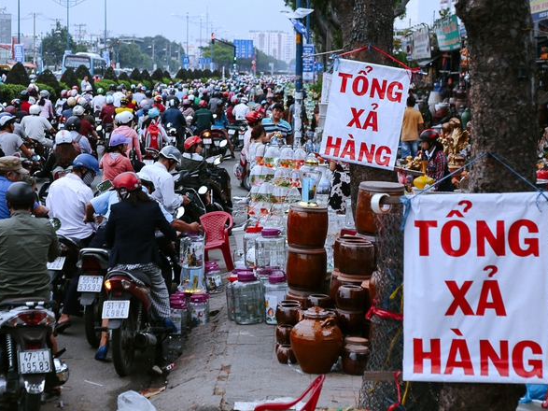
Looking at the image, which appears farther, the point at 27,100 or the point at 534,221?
the point at 27,100

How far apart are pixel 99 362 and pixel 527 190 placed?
186 inches

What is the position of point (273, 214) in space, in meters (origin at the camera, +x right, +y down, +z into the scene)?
(-0.01, 0.12, 11.27)

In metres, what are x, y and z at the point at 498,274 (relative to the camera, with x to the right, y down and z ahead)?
(1.12, 0.34, 4.05)

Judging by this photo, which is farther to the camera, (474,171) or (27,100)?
(27,100)

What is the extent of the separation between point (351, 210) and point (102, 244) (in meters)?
3.39

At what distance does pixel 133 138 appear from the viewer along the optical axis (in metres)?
14.8

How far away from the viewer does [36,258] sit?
6.04m

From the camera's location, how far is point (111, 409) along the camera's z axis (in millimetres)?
6517

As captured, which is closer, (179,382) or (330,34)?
(179,382)

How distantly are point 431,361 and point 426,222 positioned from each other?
70cm

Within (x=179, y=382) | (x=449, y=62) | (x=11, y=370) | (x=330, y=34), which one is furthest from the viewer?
(x=330, y=34)

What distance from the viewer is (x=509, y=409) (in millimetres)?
4448

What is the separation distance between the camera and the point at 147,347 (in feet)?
27.3

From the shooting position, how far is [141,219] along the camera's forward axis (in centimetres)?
719

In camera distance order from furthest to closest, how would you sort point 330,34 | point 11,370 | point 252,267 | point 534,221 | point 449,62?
point 330,34 → point 449,62 → point 252,267 → point 11,370 → point 534,221

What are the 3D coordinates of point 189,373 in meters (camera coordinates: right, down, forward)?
(-0.77, 1.51, 7.29)

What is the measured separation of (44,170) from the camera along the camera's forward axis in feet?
42.0

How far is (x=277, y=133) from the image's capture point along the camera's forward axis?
1722 cm

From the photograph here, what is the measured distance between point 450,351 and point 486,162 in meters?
1.07

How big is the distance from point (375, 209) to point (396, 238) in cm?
69

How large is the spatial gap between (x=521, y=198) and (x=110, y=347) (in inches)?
191

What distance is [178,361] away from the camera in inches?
309
